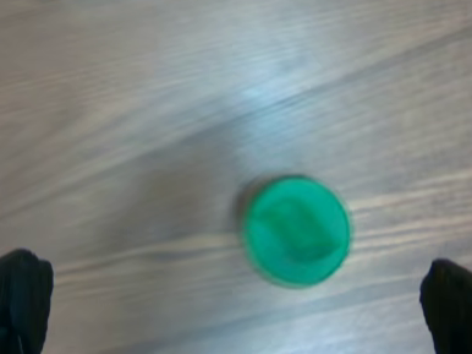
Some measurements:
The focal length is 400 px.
Would the hand remain short of the green lid following a 0.2 meters forward move along its axis? True or false?

False

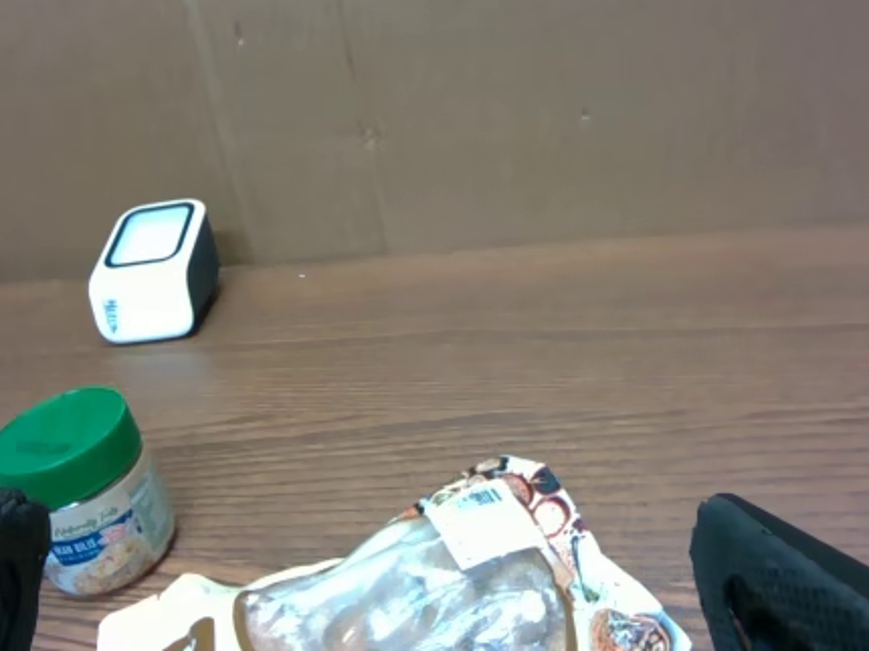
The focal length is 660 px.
Would the hand remain short of the snack bag at (484, 573) following a 0.061 meters forward move along its axis? True or false?

True

